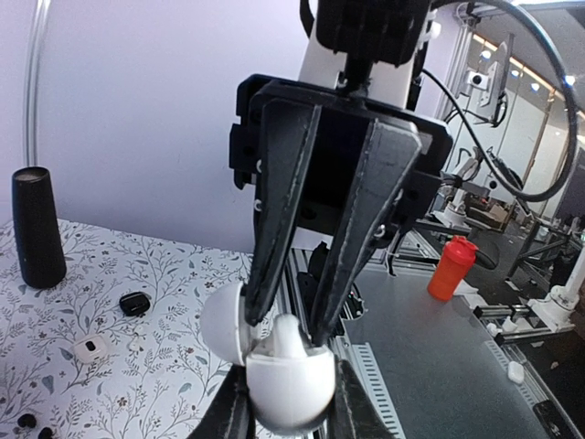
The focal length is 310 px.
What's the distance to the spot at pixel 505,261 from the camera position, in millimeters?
3154
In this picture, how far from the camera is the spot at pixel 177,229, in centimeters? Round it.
77
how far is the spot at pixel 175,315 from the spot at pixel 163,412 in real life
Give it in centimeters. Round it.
20
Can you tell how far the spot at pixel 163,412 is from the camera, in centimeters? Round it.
34
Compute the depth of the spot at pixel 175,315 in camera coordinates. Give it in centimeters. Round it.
51
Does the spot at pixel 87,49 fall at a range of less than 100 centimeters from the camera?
Yes
